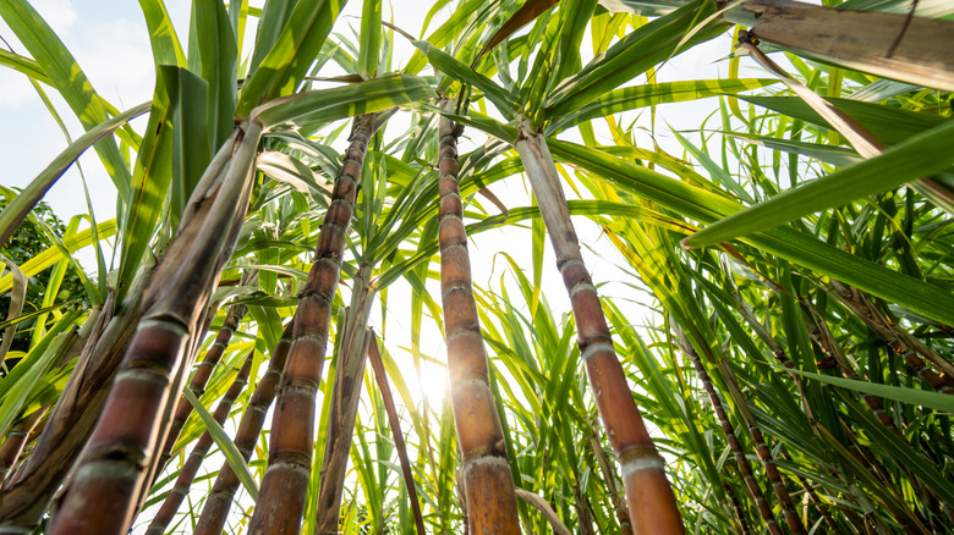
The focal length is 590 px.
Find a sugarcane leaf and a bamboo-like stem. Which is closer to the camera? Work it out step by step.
Sugarcane leaf: at (149, 176), depth ≈ 127.7 cm
Bamboo-like stem: at (344, 403), depth ≈ 144.1 cm
Compare the depths: 127.7 < 144.1
Closer to the camera: sugarcane leaf
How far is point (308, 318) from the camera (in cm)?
124.1
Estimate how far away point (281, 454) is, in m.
1.043
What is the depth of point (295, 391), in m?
1.118
